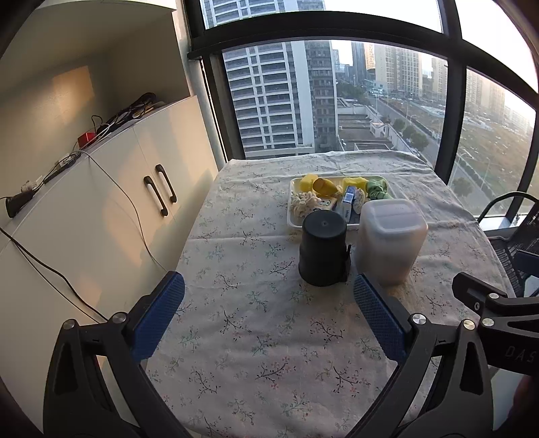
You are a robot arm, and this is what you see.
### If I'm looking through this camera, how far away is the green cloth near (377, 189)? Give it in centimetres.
44.7 cm

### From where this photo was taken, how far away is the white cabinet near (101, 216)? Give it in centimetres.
32.9 cm

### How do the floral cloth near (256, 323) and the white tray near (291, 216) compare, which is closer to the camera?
The floral cloth

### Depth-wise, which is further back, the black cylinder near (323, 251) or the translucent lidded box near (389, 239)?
The black cylinder

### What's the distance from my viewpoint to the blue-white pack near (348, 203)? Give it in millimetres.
422 mm

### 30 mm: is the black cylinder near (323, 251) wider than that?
Yes

